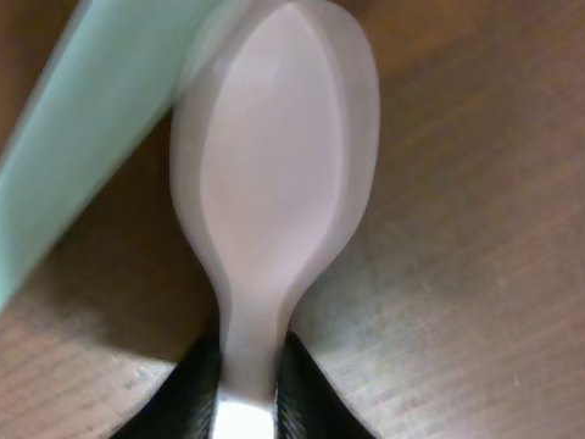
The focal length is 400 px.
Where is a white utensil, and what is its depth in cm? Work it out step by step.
Location: (274, 153)
Edge pixels: (179, 218), (360, 218)
Apparent size = 360 - 179 = 181 px
Real size ~ 3.9 cm
Depth = focal length * real size / apparent size = 400 * 3.9 / 181 = 8.6 cm
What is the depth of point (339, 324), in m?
0.096
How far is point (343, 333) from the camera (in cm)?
9.7
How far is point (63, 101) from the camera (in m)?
0.077
